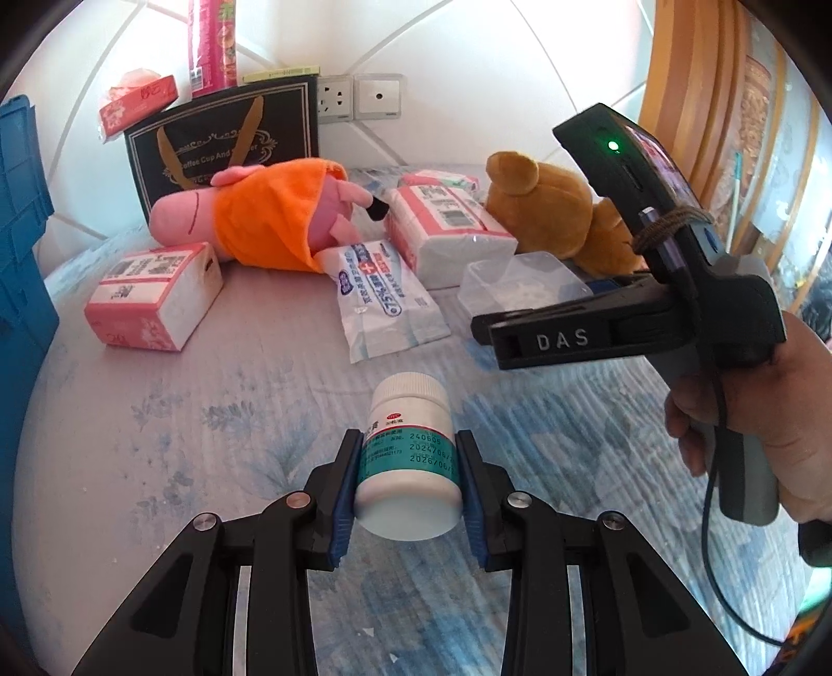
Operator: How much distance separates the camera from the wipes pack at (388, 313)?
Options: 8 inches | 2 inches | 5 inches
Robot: 8 inches
